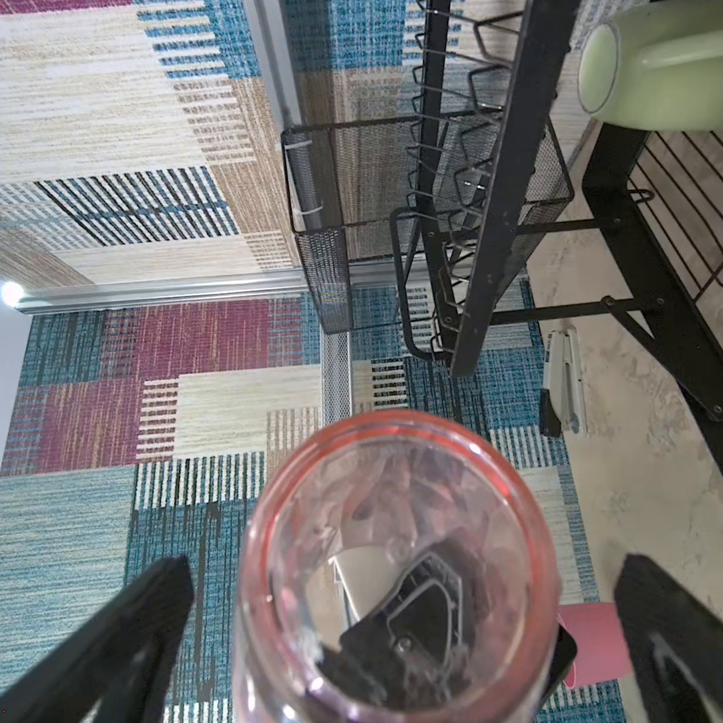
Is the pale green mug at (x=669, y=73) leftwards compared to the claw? No
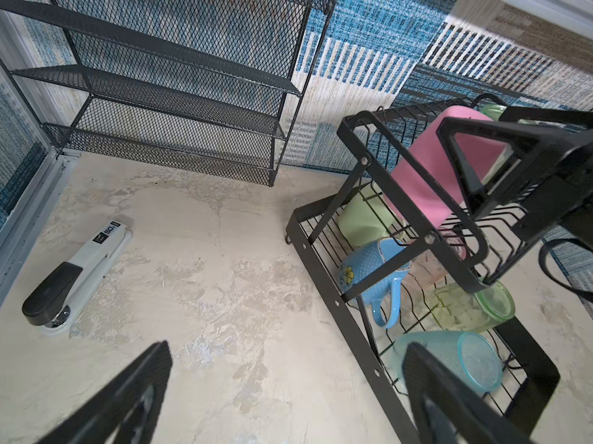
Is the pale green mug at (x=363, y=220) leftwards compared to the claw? No
